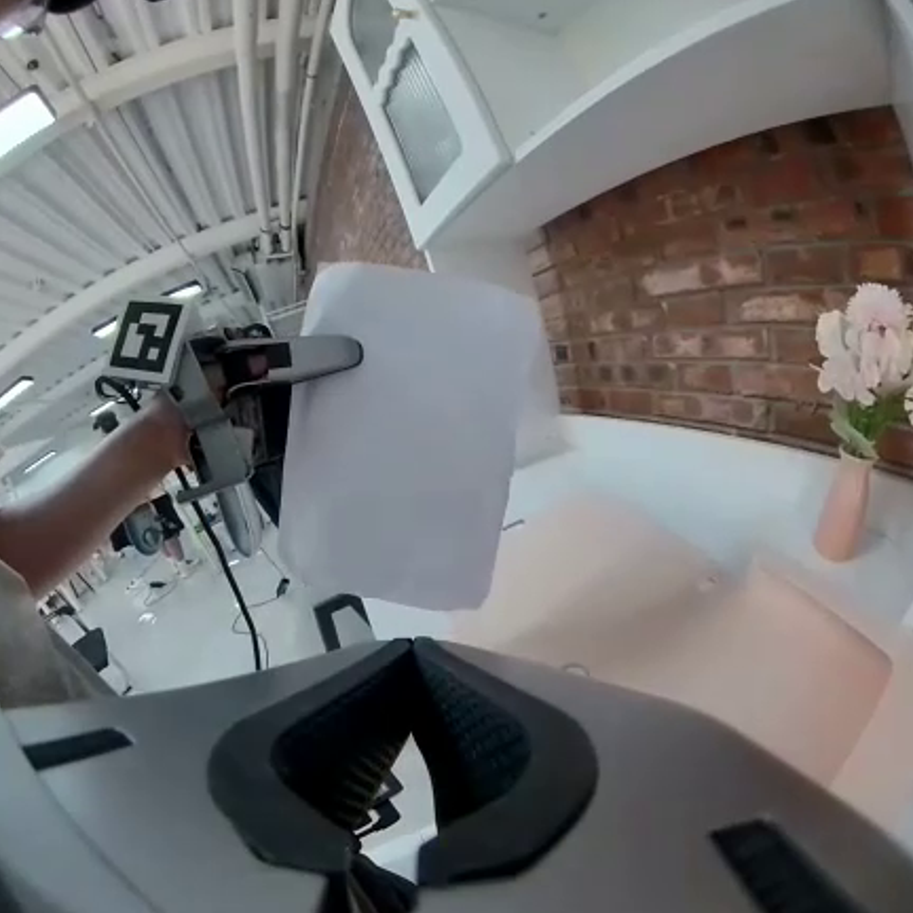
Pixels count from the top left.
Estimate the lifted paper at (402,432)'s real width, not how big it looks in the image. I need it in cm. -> approximately 19.0 cm
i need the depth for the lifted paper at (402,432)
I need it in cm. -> approximately 25.0 cm
